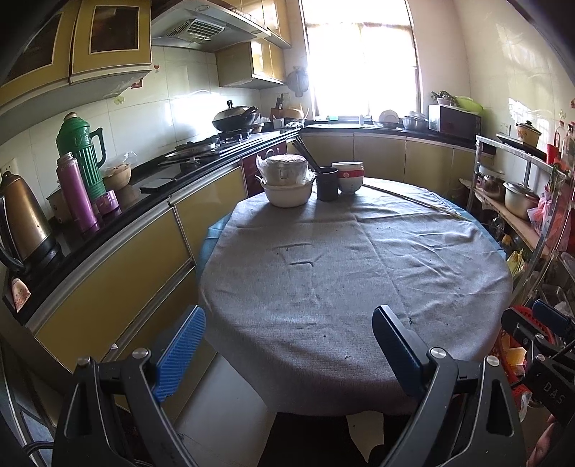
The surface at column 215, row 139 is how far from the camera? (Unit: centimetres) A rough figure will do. 103 centimetres
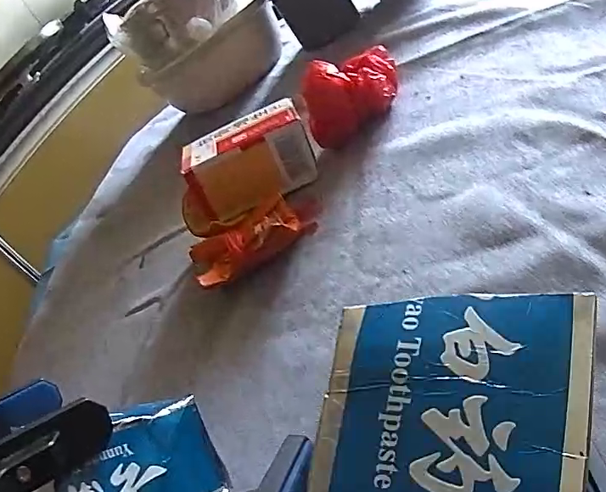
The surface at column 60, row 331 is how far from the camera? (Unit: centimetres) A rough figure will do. 44 centimetres
